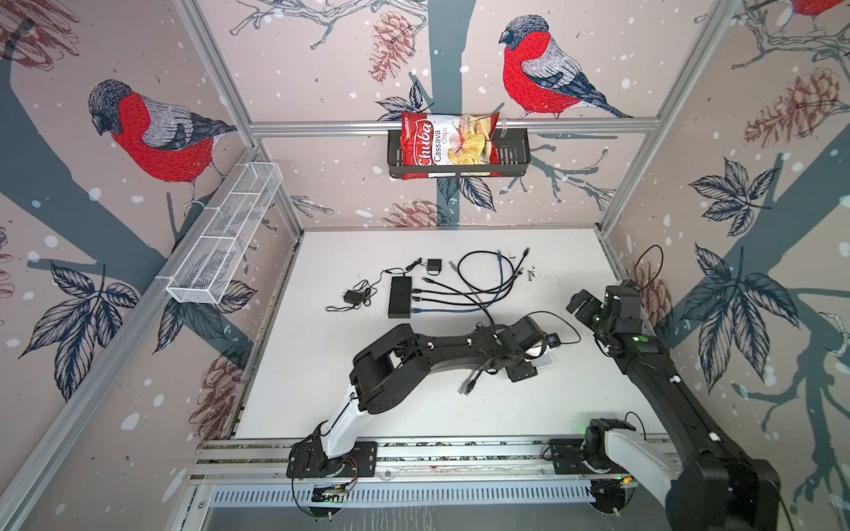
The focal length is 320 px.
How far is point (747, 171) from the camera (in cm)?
69.6
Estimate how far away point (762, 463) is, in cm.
39.7
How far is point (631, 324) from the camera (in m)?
0.634
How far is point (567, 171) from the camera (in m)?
1.129
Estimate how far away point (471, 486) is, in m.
0.712
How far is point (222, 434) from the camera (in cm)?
83.0
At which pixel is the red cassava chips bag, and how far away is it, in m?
(425, 139), 0.907 m
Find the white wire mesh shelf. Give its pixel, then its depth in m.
(226, 232), 0.808 m
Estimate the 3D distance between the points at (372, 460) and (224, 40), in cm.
107.2
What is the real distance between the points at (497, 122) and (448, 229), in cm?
48.1
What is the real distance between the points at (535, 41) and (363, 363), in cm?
87.7
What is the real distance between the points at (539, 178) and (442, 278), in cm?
49.8
